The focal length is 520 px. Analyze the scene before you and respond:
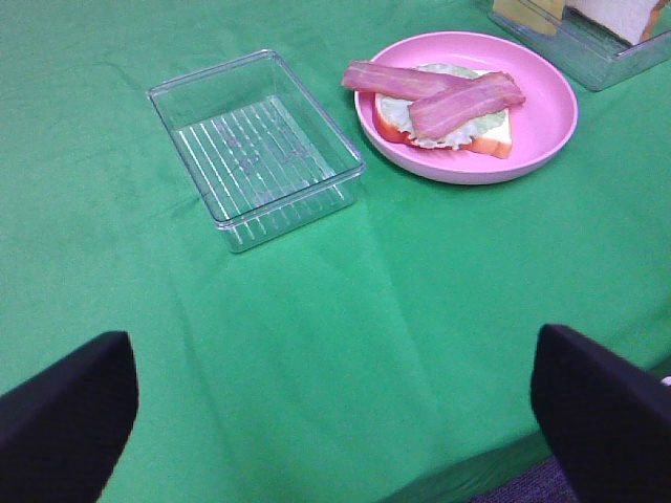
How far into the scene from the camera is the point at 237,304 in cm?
40.2

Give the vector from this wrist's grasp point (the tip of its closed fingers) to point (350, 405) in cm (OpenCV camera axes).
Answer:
(1.2, 8.9, 23.3)

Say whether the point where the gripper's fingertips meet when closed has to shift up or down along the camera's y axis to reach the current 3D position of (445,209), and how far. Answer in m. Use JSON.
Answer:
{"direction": "up", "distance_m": 0.049}

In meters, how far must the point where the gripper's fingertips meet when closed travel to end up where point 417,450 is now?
0.249

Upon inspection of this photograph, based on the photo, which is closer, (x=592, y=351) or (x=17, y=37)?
(x=592, y=351)

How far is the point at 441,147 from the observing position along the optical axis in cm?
47.4

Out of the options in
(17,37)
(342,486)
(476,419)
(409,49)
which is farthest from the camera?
(17,37)

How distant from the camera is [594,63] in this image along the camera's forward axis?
536 mm

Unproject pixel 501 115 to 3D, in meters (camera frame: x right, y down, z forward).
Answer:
(0.159, -0.107, 0.491)

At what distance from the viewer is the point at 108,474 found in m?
0.107

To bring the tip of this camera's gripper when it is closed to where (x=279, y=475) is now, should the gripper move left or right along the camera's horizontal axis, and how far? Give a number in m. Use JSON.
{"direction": "left", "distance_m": 0.034}

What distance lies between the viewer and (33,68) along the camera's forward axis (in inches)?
23.35

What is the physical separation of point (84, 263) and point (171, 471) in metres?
0.188

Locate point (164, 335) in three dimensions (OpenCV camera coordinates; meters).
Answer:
(-0.126, 0.080, 0.387)

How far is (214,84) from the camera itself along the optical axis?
515 millimetres

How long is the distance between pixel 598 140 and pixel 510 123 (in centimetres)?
9.3

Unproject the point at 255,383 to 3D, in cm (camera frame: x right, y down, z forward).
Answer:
(-5.5, 10.8, 36.3)

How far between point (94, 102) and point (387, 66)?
12.24 inches

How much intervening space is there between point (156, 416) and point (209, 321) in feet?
0.245

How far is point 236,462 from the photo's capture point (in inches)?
13.08

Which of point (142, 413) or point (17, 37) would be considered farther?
point (17, 37)

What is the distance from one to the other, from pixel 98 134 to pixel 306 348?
31.8cm

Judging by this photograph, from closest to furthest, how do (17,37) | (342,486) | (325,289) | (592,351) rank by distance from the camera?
1. (592,351)
2. (342,486)
3. (325,289)
4. (17,37)

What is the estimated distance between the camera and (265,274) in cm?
41.8

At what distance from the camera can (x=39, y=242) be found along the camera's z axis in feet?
1.449

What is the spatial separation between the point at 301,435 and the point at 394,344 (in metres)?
0.092

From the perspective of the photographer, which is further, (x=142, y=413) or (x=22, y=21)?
(x=22, y=21)
